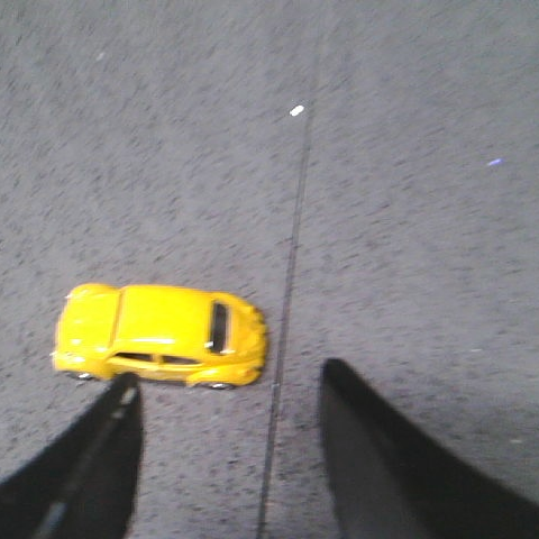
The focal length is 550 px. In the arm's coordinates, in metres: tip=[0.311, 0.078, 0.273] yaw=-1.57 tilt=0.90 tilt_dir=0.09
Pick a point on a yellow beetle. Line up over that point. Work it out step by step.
Yellow beetle: at (195, 337)
Spot straight below the gripper: (280, 503)
Offset right in the picture: about -0.033 m
Offset up in the picture: about 0.067 m
Picture right, in the arm's axes = (cos(yaw), sin(yaw)) = (cos(-1.57), sin(-1.57)) = (0.001, -1.000)
Picture up, in the arm's axes = (-sin(yaw), cos(yaw)) = (1.000, 0.001)
Move = offset right * picture right + offset up * picture up = -0.033 * (0.001, -1.000) + 0.067 * (1.000, 0.001) = (0.067, 0.033) m
Target = tip + move = (0.311, 0.078) + (0.067, 0.033) = (0.378, 0.111) m
Distance to move = sqrt(0.067^2 + 0.033^2) = 0.075 m
Lined up to begin with (within 0.02 m)? 0.075 >= 0.02, so no
